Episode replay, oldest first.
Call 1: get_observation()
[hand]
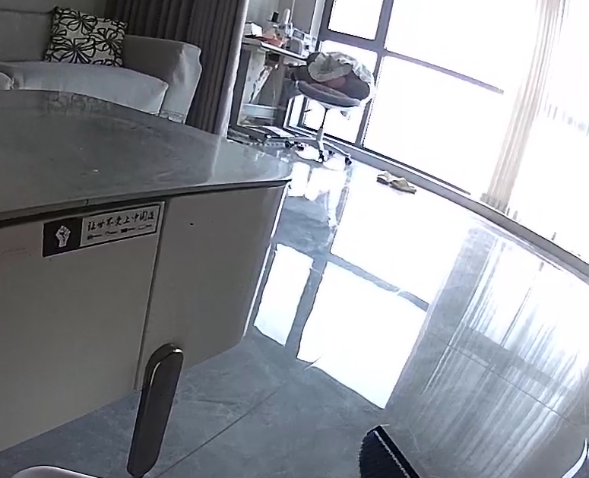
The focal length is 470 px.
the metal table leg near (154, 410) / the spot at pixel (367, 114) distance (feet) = 12.2
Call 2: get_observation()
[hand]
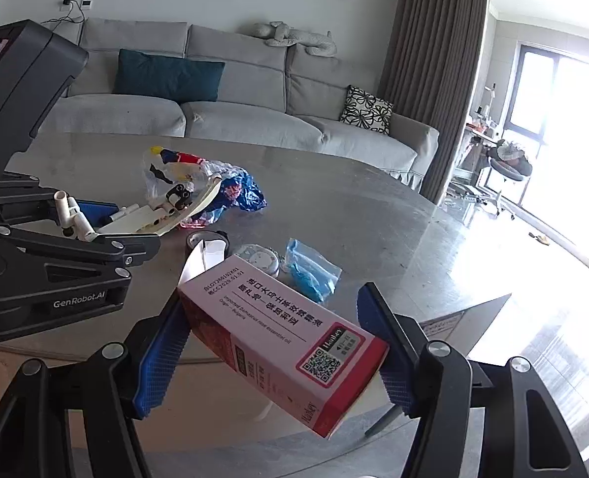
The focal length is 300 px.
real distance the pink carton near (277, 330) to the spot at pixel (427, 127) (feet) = 7.1
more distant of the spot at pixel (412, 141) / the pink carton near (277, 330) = spot at pixel (412, 141)
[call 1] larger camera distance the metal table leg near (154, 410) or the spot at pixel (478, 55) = spot at pixel (478, 55)
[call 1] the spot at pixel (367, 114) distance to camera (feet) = 12.8
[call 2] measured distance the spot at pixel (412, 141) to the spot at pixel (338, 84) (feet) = 2.3
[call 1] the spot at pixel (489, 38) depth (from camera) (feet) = 10.7
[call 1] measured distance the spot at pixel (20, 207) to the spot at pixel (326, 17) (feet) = 13.6
